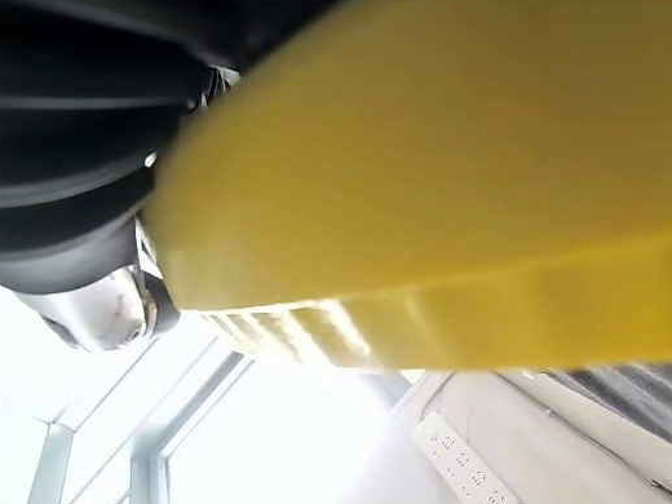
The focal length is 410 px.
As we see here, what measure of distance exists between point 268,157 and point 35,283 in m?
0.073

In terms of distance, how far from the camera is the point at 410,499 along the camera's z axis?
0.781 metres

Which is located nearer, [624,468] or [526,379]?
[624,468]

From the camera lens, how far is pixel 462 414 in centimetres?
79.7

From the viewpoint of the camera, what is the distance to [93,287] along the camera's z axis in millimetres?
102

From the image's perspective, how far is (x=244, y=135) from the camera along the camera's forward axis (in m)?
0.062

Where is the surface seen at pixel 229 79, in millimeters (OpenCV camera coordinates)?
(-18, -30, 69)

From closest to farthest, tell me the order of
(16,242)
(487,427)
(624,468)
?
(16,242) < (624,468) < (487,427)

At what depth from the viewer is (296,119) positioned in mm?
61

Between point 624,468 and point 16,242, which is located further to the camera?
point 624,468

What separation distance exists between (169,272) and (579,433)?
2.572 feet

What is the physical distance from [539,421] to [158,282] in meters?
0.775

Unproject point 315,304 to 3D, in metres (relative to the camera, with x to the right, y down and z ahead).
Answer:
(-0.003, 0.008, 0.066)

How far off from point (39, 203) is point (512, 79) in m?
0.074

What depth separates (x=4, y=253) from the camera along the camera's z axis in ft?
0.241

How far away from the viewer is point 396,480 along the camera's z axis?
816mm

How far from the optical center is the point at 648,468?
1.988 ft

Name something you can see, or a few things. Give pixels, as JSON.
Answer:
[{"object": "round yellow plastic plate", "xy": [464, 166]}]
